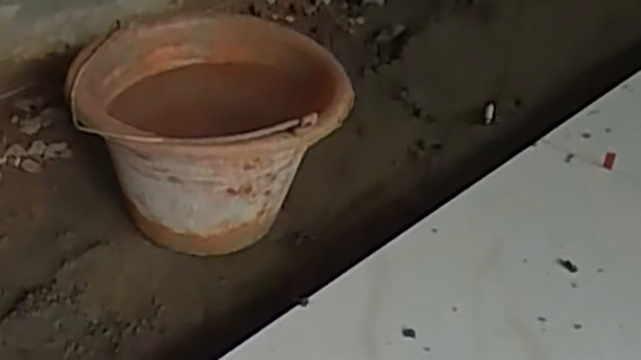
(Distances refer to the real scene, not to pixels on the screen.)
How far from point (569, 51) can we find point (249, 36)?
1.406 ft

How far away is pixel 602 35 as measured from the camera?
3.386ft

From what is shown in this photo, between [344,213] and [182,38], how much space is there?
0.808 ft

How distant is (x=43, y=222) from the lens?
0.78 meters

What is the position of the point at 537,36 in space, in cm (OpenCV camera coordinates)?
(26.7, -17.8, 102.0)

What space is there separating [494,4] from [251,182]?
602 millimetres

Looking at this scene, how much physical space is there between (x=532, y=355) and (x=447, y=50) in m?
0.51

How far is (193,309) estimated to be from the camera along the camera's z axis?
2.267 feet

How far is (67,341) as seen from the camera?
0.66 m

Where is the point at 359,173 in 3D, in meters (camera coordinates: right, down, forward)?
(0.040, -0.006, 0.845)

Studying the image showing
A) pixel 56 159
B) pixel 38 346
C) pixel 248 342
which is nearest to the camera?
pixel 248 342

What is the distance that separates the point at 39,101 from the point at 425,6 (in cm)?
57.8

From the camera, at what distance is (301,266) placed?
0.73m

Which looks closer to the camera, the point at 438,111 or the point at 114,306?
the point at 114,306

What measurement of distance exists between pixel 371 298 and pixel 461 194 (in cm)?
16.4

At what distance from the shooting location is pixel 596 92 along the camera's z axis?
894mm

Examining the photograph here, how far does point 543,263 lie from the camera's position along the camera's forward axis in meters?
0.68

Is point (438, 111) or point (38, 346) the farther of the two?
point (438, 111)

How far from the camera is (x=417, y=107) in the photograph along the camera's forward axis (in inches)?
37.72

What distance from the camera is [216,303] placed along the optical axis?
0.70m

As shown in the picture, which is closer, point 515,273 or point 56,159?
point 515,273

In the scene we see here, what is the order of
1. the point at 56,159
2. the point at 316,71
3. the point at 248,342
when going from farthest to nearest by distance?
the point at 56,159, the point at 316,71, the point at 248,342

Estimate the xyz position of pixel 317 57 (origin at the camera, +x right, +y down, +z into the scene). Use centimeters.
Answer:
(-0.4, -12.0, 77.0)
